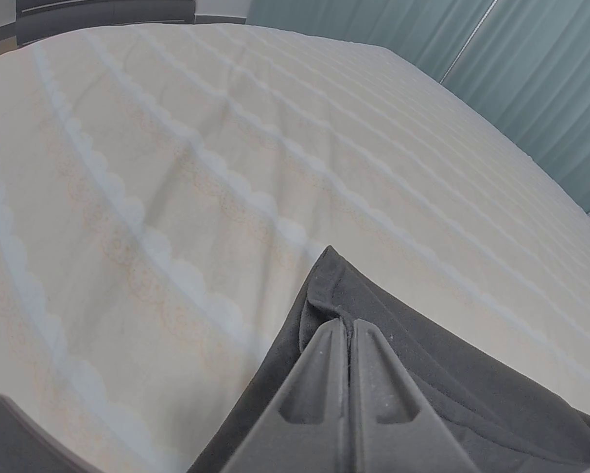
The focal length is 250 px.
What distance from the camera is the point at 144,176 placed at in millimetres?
174

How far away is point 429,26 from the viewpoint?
0.97 m

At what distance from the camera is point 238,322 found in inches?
5.69

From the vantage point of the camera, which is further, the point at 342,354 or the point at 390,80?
the point at 390,80

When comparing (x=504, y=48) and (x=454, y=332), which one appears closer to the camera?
(x=454, y=332)

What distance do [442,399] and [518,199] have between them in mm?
496

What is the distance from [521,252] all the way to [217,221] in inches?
15.72

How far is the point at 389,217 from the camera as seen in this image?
0.23 m

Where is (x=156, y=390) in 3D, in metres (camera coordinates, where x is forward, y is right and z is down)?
(0.112, -0.071, 0.076)

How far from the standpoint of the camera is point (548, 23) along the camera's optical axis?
54.7 centimetres

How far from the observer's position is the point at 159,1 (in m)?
1.14

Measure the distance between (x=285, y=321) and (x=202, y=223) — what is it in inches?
3.31

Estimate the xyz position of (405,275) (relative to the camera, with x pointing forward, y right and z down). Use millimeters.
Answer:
(199, 91, 35)

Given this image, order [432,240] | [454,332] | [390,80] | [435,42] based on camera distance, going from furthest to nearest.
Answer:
[435,42] > [390,80] > [432,240] > [454,332]

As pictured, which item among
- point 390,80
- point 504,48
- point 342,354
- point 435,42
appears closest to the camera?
point 342,354

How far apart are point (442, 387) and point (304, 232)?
148 millimetres

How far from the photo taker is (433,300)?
0.19 m

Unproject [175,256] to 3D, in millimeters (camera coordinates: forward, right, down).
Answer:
(153, -74, 13)

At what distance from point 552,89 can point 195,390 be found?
5.570ft

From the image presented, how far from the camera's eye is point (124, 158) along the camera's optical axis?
0.17m

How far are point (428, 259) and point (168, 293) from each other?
211mm

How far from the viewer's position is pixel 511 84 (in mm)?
860

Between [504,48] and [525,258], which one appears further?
[504,48]
